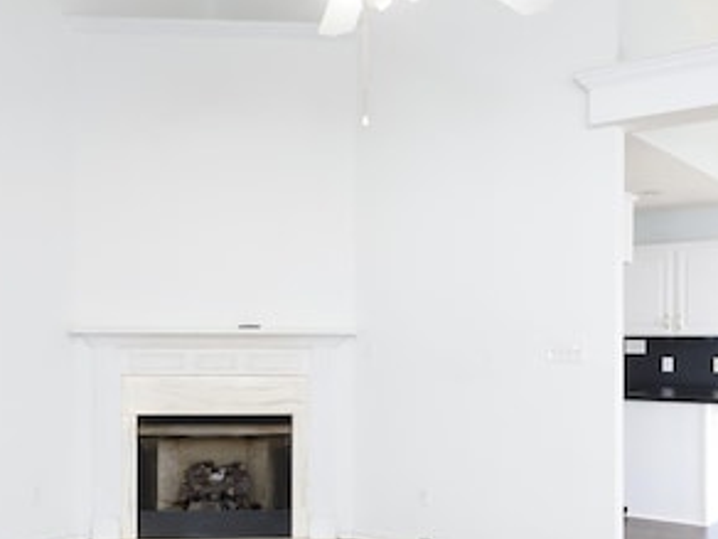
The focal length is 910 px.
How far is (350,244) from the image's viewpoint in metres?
5.89

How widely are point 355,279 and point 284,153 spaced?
3.00ft

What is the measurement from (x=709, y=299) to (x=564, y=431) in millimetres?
3277

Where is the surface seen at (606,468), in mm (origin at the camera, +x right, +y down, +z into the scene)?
(1269, 1045, 4878)

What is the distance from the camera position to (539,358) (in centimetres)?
512

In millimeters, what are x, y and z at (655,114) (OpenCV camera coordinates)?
(1414, -739, 4732)

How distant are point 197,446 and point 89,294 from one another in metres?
1.23

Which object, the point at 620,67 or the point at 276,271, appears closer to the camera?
the point at 620,67

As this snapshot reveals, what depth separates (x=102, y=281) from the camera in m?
5.50

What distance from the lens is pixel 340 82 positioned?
590 centimetres

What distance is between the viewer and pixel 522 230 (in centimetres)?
522

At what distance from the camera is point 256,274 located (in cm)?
572

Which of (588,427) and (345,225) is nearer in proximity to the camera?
(588,427)

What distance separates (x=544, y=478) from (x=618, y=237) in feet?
4.40

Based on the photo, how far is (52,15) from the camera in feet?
17.8

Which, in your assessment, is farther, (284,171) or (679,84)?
(284,171)

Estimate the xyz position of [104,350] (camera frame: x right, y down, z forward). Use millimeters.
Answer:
(-1579, 500, 5476)

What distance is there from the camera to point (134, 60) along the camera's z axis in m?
5.65

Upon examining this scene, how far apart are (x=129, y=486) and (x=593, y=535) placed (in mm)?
2706

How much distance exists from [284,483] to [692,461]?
285 cm

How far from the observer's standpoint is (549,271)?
16.8 ft
